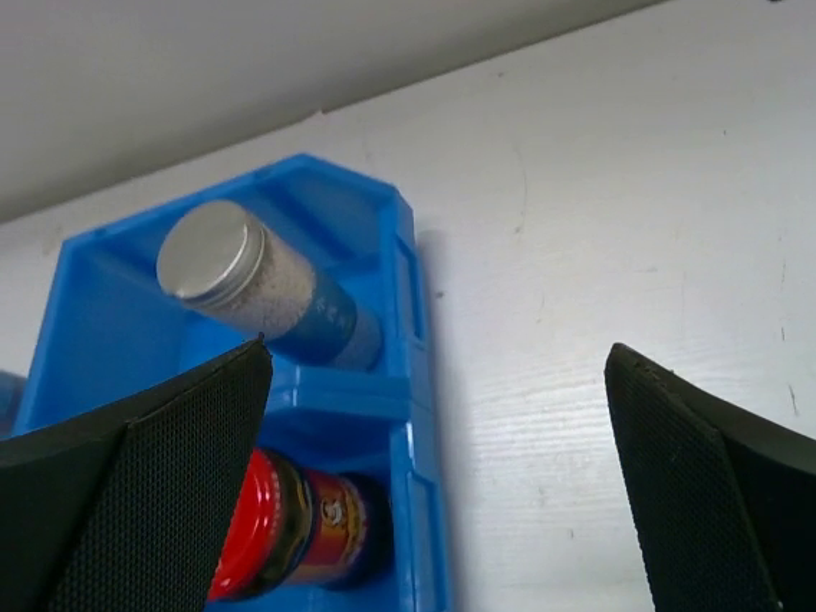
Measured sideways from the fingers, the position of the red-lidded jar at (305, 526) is 6.3 cm to the left.
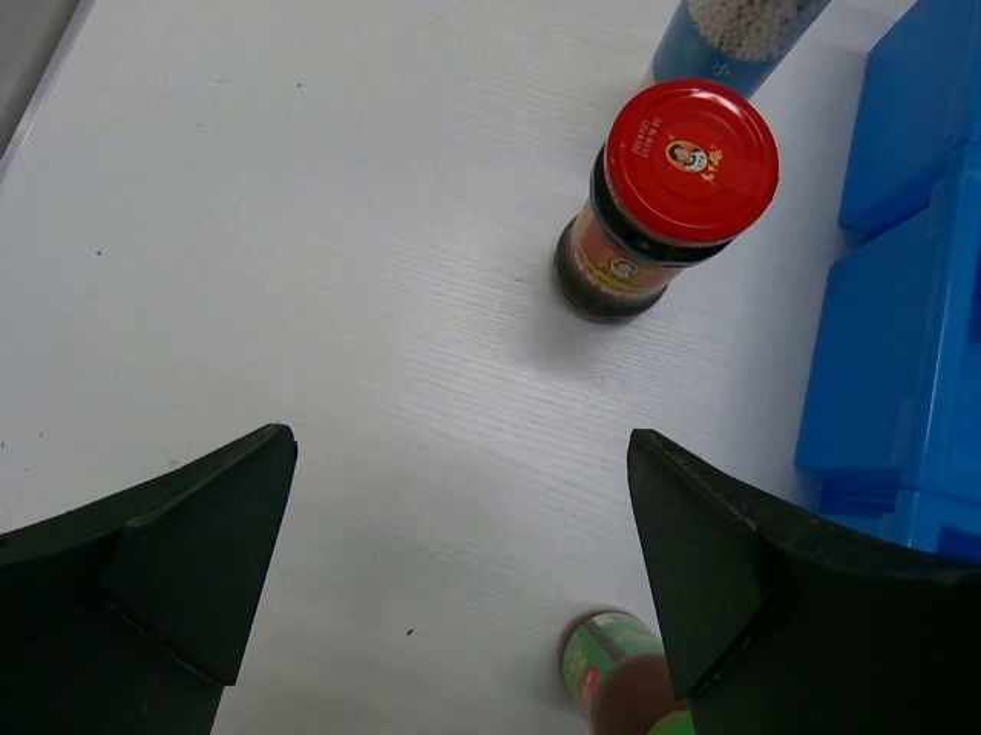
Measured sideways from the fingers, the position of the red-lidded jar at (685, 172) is 8.2 cm to the right.
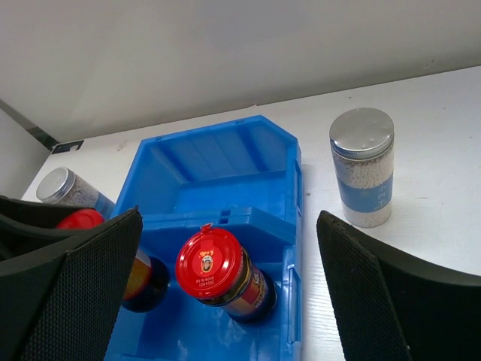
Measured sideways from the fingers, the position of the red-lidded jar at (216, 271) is 1.5 cm to the left.
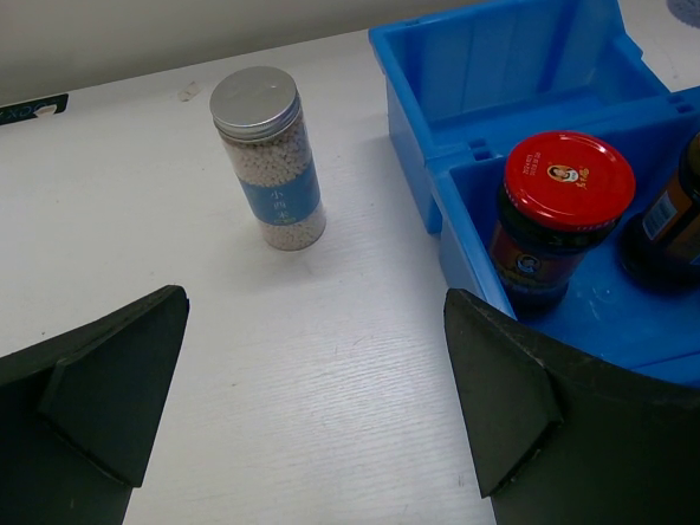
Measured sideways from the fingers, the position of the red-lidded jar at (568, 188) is 13.1 cm to the right.
